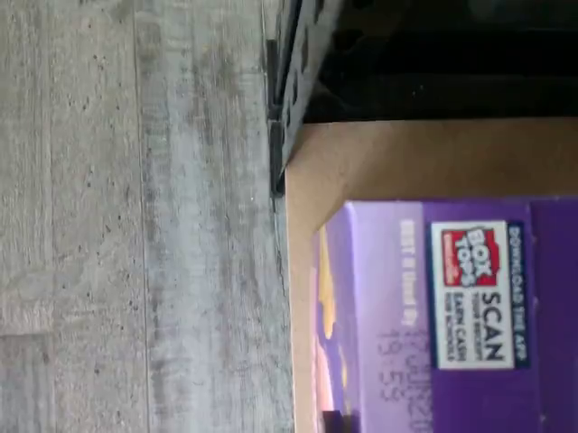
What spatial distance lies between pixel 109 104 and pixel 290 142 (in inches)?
6.76

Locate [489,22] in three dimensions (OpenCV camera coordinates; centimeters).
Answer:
(8.5, -9.1, 24.3)

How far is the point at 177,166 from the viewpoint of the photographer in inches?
14.34

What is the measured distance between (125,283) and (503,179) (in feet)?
0.79

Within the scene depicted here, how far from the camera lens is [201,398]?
0.35m

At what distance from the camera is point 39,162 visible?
355mm

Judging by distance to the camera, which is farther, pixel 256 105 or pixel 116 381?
pixel 256 105

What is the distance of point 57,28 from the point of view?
1.191 ft

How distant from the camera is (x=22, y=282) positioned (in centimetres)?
34.8

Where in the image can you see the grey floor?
[136,225]

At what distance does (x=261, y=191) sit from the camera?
36.9cm

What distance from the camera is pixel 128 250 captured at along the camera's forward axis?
0.36 meters

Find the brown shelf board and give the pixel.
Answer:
(361, 161)

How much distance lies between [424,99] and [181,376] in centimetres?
22.8

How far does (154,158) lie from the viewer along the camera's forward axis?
363 millimetres

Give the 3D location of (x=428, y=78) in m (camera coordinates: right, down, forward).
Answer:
(0.060, -0.067, 0.248)

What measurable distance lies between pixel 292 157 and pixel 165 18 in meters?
0.15
